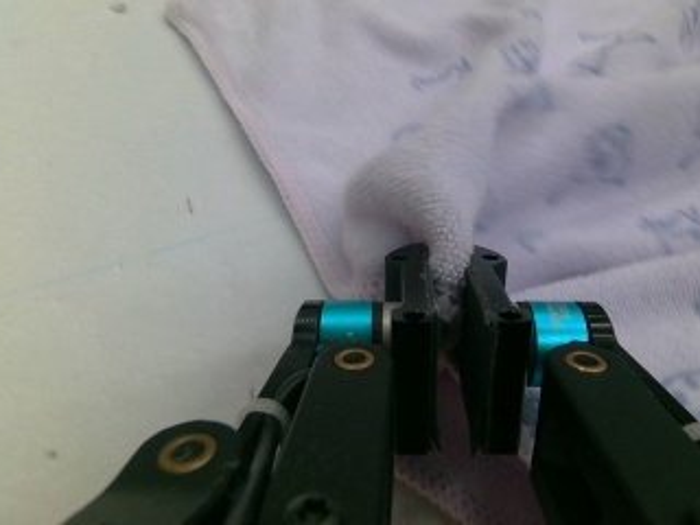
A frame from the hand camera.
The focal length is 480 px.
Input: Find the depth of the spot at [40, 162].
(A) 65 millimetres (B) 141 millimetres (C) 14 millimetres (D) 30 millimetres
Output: (B) 141 millimetres
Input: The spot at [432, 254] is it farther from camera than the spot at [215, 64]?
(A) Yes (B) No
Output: (B) No
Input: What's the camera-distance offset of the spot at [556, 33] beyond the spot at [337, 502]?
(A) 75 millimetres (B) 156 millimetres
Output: (B) 156 millimetres
